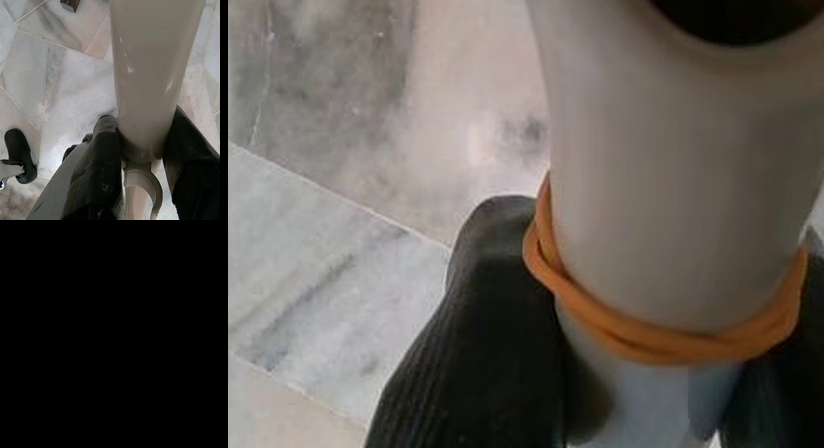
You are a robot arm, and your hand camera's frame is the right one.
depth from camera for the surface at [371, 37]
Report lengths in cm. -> about 70.6 cm
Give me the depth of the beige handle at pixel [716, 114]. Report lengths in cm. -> about 6.6 cm
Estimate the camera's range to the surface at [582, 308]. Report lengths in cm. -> about 6.2 cm
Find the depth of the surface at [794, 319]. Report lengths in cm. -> about 6.6 cm
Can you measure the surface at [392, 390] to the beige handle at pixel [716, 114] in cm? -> about 4.2 cm
